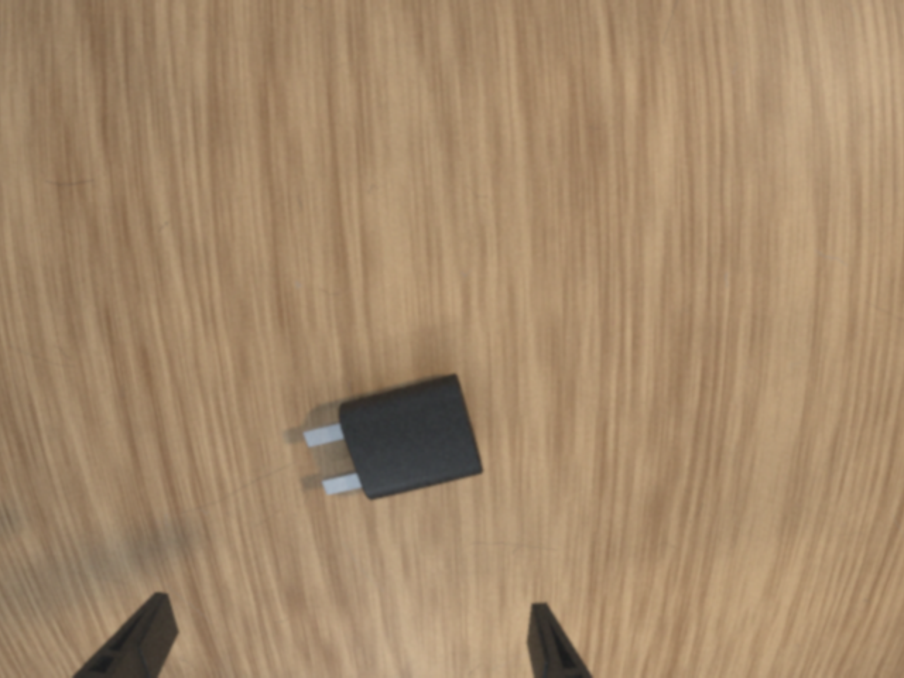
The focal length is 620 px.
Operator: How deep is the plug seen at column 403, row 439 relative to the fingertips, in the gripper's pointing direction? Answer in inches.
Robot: 4.0 in
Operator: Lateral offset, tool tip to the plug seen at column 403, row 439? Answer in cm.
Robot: right: 1.1 cm
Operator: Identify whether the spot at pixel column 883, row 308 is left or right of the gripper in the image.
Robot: right
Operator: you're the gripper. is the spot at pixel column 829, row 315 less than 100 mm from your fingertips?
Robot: no
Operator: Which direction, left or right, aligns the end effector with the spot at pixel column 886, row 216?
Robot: right
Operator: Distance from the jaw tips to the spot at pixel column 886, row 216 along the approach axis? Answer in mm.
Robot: 116 mm
